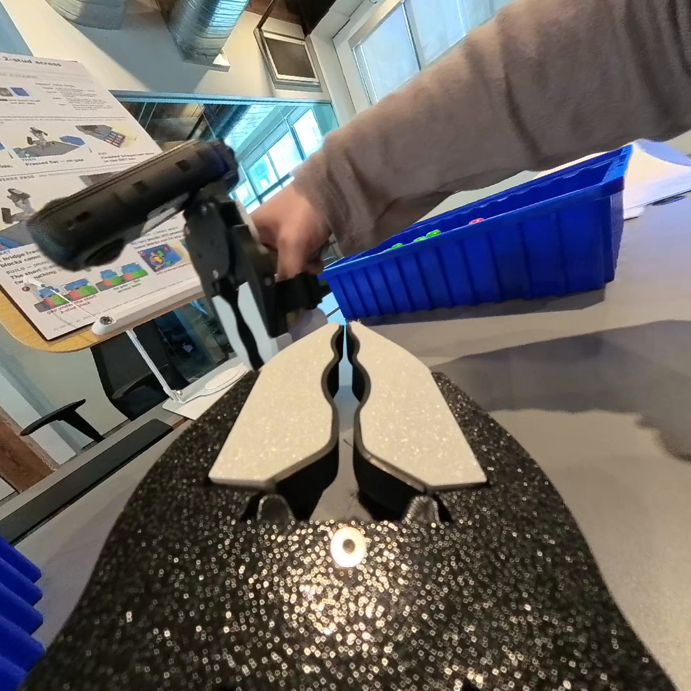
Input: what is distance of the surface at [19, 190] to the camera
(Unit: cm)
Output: About 36 cm.
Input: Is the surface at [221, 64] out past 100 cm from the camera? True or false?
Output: True.
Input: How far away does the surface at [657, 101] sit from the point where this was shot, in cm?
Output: About 15 cm.
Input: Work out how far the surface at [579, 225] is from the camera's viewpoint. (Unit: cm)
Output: About 27 cm.
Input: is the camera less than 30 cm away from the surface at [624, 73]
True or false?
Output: True.
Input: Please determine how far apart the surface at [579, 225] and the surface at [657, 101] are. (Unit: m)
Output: About 0.14 m.
